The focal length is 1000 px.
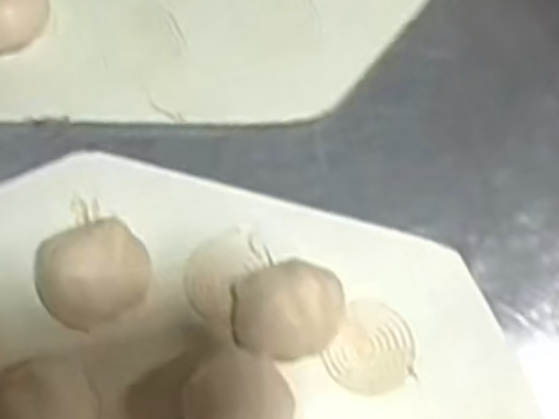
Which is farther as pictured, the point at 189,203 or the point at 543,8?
the point at 543,8

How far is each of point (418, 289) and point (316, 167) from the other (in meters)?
0.083

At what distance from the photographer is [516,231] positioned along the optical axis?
1.652 feet

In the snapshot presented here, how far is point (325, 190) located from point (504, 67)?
0.373ft

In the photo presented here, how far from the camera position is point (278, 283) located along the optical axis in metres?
0.440

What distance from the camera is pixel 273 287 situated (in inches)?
17.30

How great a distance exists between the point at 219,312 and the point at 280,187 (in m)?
0.078

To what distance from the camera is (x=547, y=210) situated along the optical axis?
1.671ft

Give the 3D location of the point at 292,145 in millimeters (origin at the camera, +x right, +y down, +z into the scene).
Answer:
(6, -32, 514)

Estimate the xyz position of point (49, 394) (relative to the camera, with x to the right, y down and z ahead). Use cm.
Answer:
(-10.1, 8.1, 43.0)

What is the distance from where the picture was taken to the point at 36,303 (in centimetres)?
45.9

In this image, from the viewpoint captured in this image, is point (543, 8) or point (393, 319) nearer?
point (393, 319)

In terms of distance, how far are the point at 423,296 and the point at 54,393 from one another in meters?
0.177

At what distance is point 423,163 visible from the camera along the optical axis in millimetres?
516

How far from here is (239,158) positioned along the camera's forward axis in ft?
1.665

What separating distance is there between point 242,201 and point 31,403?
14.3 centimetres

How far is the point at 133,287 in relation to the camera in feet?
1.488

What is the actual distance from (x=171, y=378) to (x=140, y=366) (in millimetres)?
15

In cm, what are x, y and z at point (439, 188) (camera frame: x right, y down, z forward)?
(8.0, -1.0, 51.1)

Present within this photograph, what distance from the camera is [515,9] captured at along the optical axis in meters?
0.538
